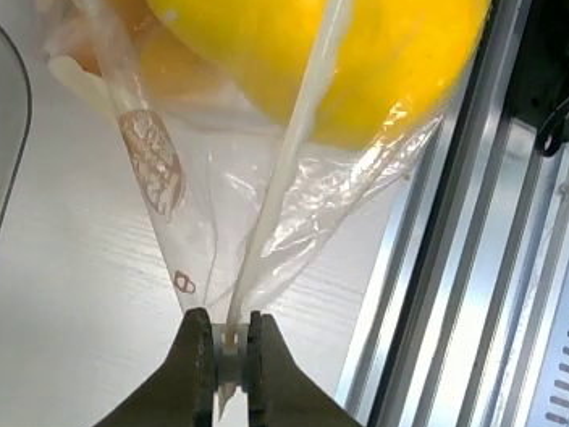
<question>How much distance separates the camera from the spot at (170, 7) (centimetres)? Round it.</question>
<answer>17 centimeters</answer>
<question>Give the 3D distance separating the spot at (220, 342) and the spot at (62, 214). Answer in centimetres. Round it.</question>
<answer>21 centimeters</answer>
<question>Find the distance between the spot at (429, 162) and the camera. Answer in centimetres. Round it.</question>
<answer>40 centimeters</answer>
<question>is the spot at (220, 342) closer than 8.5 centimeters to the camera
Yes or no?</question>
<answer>No</answer>
